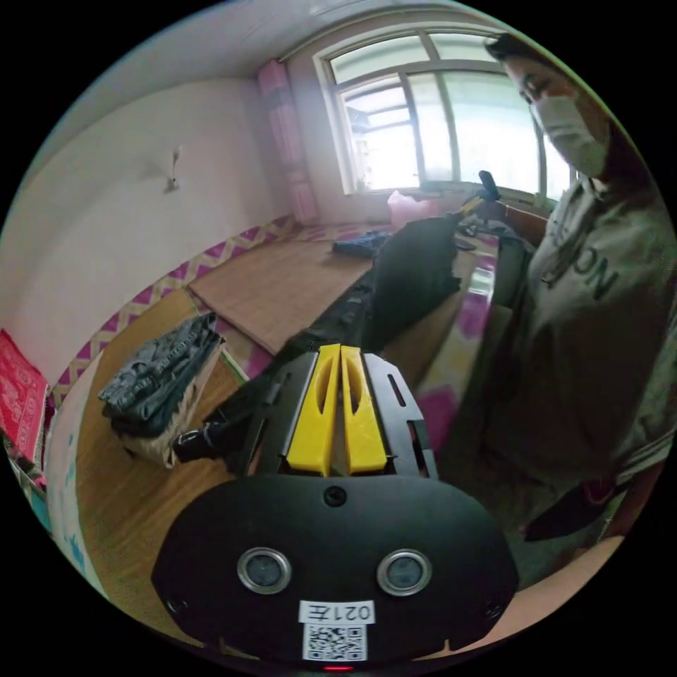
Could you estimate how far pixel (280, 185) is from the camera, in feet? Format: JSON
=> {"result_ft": 5.5}
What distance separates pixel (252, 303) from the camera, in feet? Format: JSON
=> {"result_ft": 2.4}
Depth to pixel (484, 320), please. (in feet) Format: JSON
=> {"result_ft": 1.5}
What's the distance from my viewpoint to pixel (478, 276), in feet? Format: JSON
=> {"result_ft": 2.0}
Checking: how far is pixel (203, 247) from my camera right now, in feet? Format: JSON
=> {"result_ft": 4.6}
